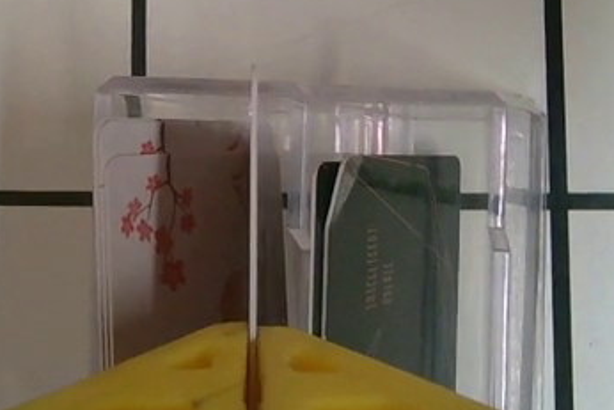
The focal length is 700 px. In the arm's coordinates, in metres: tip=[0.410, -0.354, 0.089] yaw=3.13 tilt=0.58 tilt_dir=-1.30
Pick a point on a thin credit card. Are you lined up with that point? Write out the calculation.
Thin credit card: at (385, 220)
Spot straight below the gripper: (307, 276)
Offset right in the picture ≈ 0.018 m
Offset up in the picture ≈ 0.016 m
Picture right, in the arm's axes = (cos(yaw), sin(yaw)) = (cos(3.13), sin(3.13)) = (-1.000, 0.012)
Picture up, in the arm's axes = (-sin(yaw), cos(yaw)) = (-0.012, -1.000)
Move = offset right · picture right + offset up · picture up = 0.018 · (-1.000, 0.012) + 0.016 · (-0.012, -1.000) = (-0.018, -0.016) m
Target = tip + move = (0.410, -0.354) + (-0.018, -0.016) = (0.392, -0.370) m
Length of the move = √((-0.018)² + (-0.016)²) = 0.024 m
Lined up (within 0.02 m)? 0.024 ≥ 0.02, so no
